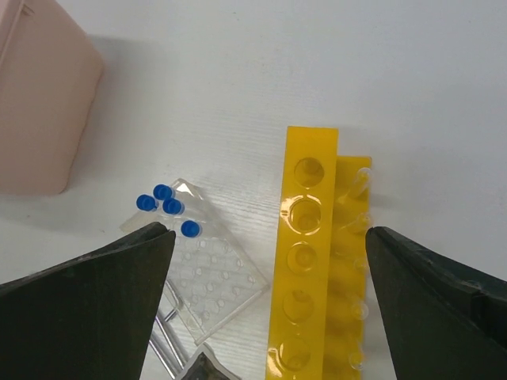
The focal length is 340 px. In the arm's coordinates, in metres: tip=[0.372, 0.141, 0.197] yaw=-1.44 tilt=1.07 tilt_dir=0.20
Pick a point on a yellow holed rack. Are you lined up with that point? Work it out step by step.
Yellow holed rack: pixel (318, 308)
Going straight down, the gripper lands at: (285, 240)
Gap right in the picture ≈ 0.023 m
Gap up in the picture ≈ -0.045 m
Picture right, in the arm's axes = (cos(yaw), sin(yaw)) = (cos(-1.44), sin(-1.44)) = (0.130, -0.991)
Picture up, in the arm's axes = (-sin(yaw), cos(yaw)) = (0.991, 0.130)
Move = gap right × picture right + gap up × picture up = 0.023 × (0.130, -0.991) + (-0.045) × (0.991, 0.130) = (-0.042, -0.029) m
New position = tip + move = (0.372, 0.141) + (-0.042, -0.029) = (0.330, 0.112) m
Length of the move = √((-0.042)² + (-0.029)²) = 0.051 m
Lined up (within 0.02 m)? 0.051 ≥ 0.02, so no
